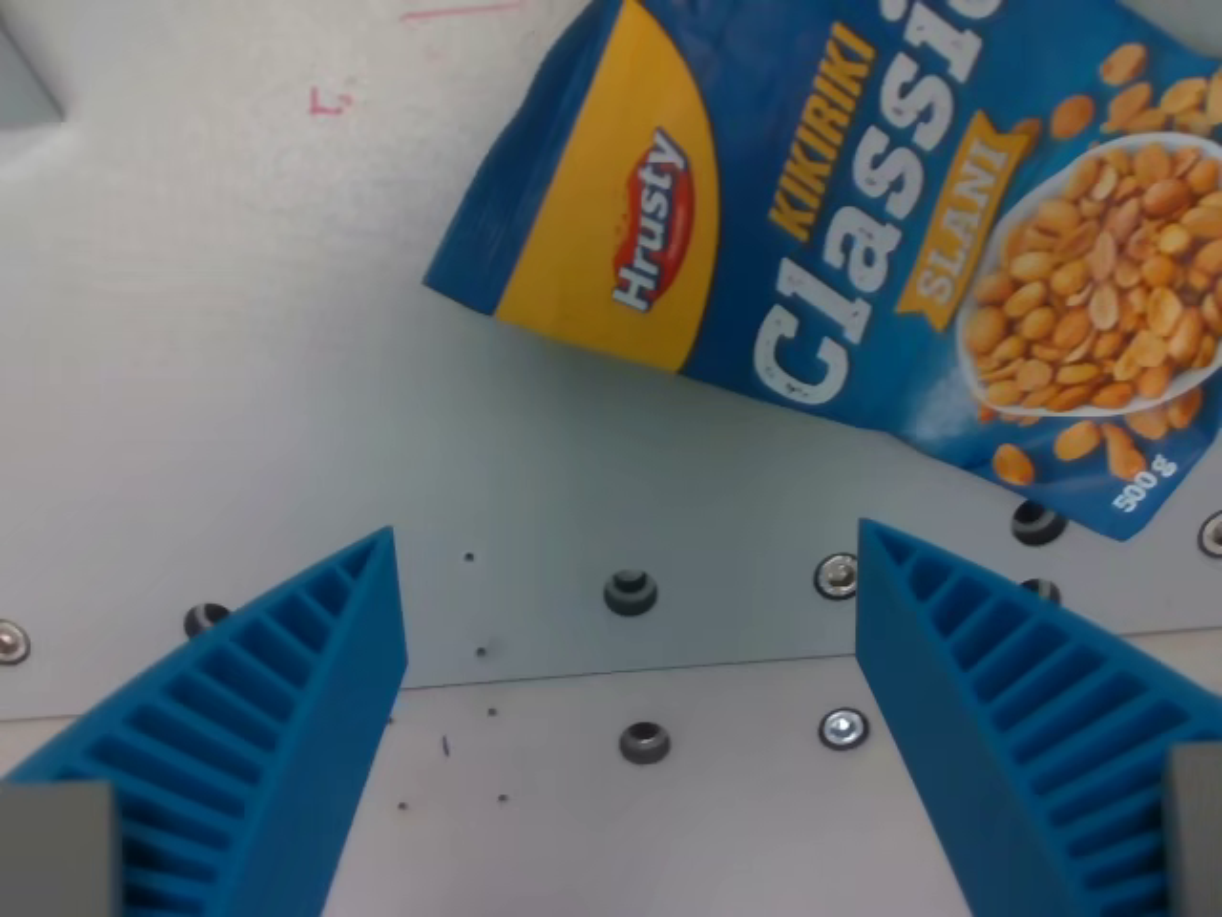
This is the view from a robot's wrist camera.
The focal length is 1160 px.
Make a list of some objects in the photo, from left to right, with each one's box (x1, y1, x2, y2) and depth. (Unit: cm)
metal screw: [0, 619, 31, 665]; 39.1 cm
metal screw: [183, 604, 231, 638]; 38.9 cm
blue peanut bag: [426, 0, 1222, 539]; 30.6 cm
metal screw: [603, 569, 659, 617]; 38.7 cm
metal screw: [619, 722, 672, 766]; 40.9 cm
metal screw: [815, 552, 857, 600]; 38.5 cm
metal screw: [819, 709, 869, 751]; 40.9 cm
metal screw: [1010, 501, 1067, 546]; 38.1 cm

